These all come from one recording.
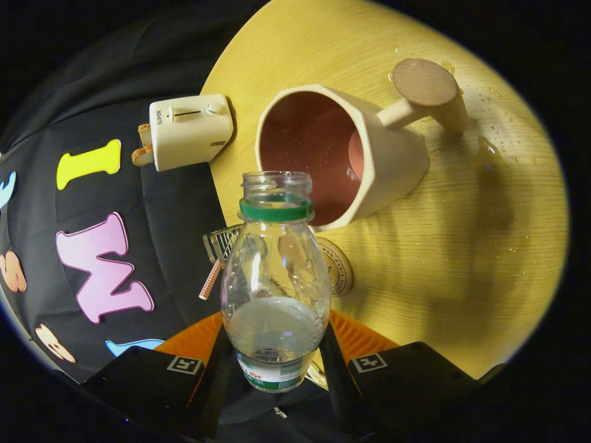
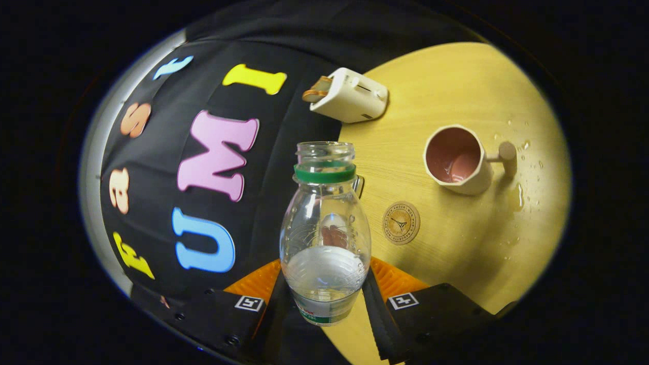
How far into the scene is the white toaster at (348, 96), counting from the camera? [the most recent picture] ~35.7 cm
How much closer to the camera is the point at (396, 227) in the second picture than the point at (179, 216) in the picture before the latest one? 25.1 cm
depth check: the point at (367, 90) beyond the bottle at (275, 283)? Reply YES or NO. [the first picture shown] YES
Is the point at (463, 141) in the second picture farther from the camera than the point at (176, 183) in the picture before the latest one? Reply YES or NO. NO
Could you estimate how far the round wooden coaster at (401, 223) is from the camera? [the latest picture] ~29.8 cm
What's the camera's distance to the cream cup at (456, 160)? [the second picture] ~20.7 cm
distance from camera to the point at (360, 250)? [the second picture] ~9.1 cm
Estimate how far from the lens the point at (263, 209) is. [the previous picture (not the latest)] ~8.3 cm
